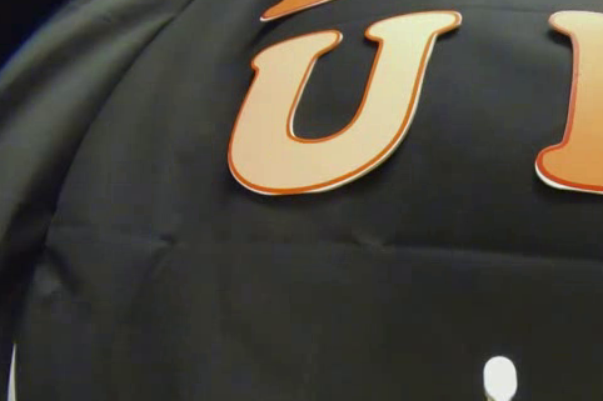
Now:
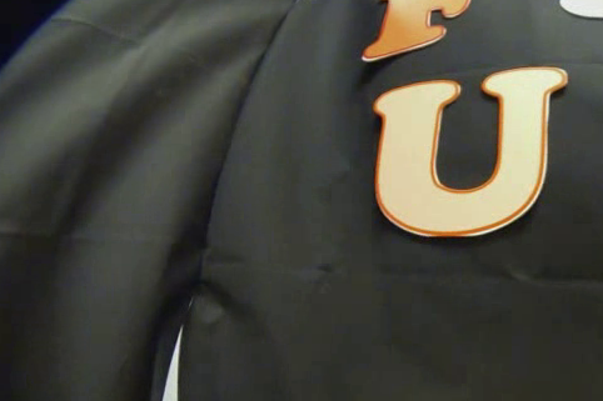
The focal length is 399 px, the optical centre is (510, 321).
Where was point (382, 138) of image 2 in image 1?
[249, 91]
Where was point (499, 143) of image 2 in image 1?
[368, 86]
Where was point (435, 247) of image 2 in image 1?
[283, 211]
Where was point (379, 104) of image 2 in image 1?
[258, 58]
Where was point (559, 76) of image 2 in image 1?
[453, 18]
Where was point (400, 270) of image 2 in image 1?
[242, 238]
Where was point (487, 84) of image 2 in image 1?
[371, 30]
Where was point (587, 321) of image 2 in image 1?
[452, 301]
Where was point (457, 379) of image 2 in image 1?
[291, 374]
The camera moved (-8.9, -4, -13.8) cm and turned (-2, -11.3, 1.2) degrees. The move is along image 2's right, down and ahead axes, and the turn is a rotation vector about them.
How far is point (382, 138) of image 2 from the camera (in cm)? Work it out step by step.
Match in image 1: (249, 91)
Lens distortion: too large to triangulate
Depth by eye ~ 59.0 cm
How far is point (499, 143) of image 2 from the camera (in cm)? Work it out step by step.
Match in image 1: (368, 86)
Lens distortion: too large to triangulate
Depth by eye ~ 56.2 cm
